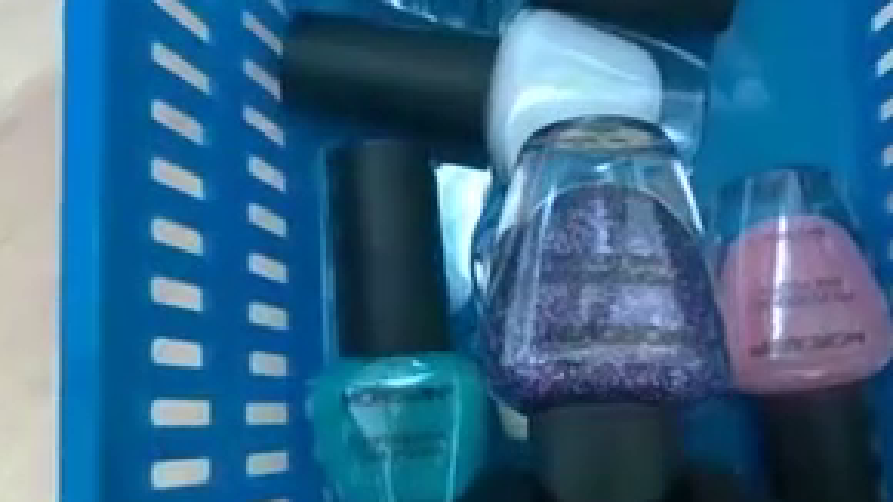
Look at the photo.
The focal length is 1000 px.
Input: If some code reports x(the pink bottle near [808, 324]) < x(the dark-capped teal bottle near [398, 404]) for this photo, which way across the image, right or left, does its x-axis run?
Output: Left.
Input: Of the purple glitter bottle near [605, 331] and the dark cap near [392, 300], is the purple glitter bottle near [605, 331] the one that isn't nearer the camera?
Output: No.
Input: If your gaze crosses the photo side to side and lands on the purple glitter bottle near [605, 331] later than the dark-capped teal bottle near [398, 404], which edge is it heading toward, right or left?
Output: Right.
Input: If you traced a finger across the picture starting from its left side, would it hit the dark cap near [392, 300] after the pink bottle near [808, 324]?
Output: No.
